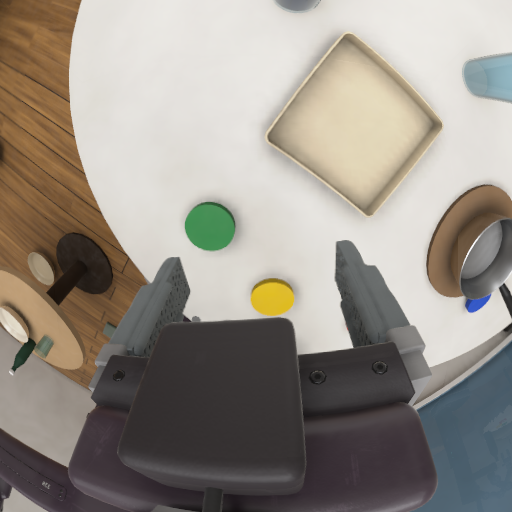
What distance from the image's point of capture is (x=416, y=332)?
77 millimetres

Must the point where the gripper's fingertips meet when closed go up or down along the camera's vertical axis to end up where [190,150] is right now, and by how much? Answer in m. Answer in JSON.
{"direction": "up", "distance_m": 0.142}

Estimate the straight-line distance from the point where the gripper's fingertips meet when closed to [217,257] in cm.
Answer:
23.2

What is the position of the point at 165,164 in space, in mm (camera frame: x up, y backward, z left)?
(121, -311, 119)

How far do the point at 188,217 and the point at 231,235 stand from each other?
0.064m

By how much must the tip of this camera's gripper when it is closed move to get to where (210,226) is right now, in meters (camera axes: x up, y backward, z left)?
(0.047, -0.185, 0.063)

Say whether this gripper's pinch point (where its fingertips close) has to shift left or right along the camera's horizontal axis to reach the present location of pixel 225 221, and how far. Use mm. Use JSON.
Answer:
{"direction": "left", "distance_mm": 42}

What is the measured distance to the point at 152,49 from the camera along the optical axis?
230 mm

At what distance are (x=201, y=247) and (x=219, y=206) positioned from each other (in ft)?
0.221

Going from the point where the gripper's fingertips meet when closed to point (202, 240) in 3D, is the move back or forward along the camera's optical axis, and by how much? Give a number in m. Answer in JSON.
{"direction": "forward", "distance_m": 0.196}

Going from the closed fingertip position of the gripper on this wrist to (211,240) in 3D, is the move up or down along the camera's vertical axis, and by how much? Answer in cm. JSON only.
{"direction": "up", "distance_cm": 2.9}

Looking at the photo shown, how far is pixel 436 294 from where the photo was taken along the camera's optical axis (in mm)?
408

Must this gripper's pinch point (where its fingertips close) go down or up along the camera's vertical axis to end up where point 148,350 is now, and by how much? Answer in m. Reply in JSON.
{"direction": "down", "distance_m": 0.035}

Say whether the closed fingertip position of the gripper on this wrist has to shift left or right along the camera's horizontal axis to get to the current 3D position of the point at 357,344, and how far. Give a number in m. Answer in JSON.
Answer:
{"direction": "right", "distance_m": 0.045}

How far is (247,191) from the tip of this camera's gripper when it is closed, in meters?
0.194

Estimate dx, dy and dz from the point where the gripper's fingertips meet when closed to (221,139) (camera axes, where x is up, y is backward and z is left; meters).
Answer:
(0.151, -0.136, 0.044)

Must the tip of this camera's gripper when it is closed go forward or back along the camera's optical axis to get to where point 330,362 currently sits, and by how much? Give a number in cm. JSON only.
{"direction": "back", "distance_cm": 9.2}

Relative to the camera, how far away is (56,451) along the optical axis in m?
1.498

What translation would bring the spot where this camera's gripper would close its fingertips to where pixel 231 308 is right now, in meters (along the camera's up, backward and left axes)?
(-0.082, -0.276, 0.043)

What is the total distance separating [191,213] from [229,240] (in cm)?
6.4
